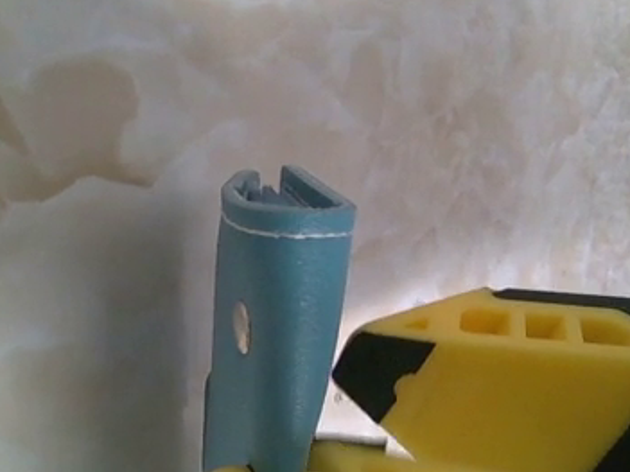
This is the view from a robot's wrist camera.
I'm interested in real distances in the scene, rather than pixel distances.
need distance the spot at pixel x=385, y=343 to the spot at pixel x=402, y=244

10.4 centimetres.

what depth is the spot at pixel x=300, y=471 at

8.7 centimetres.

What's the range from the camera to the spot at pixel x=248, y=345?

8.8 centimetres.

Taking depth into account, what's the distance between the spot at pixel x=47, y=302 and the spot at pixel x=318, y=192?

6.7 centimetres.

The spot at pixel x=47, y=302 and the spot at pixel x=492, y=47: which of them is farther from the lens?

The spot at pixel x=492, y=47.

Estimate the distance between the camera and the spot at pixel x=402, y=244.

24.4 centimetres.

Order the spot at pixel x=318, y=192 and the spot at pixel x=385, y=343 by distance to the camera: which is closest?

The spot at pixel x=318, y=192.

